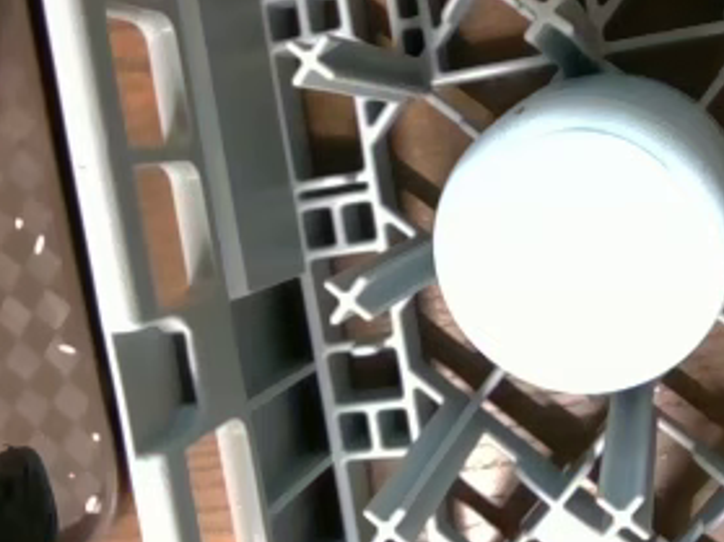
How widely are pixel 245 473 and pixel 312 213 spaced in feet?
0.276

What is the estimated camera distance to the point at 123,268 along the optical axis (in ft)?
0.666

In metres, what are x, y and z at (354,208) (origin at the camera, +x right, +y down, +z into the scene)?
(-0.002, -0.020, 0.272)

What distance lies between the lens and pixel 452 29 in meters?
0.250

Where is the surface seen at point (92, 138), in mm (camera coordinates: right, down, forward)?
(-61, -31, 199)

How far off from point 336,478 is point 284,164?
106 mm

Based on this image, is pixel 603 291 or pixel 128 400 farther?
pixel 128 400

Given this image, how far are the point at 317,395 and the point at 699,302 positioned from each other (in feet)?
0.522

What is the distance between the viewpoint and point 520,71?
0.245 meters

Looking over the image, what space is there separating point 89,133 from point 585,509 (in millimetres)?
181

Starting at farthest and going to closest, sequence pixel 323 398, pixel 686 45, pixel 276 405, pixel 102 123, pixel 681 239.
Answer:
1. pixel 323 398
2. pixel 276 405
3. pixel 686 45
4. pixel 102 123
5. pixel 681 239

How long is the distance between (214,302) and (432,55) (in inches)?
3.82

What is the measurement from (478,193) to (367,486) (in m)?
0.159

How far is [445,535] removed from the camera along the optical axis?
0.916 feet

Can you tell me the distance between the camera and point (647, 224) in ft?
0.490

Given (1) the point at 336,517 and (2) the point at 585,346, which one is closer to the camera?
(2) the point at 585,346

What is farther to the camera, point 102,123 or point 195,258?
point 195,258

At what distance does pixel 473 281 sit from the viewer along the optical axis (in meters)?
0.163

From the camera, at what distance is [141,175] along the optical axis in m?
0.308

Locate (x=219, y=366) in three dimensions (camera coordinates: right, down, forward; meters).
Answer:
(-0.037, 0.025, 0.232)

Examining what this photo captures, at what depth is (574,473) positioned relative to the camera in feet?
0.864

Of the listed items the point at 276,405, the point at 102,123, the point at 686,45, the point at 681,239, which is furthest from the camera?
the point at 276,405

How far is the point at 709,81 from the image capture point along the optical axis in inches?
9.13
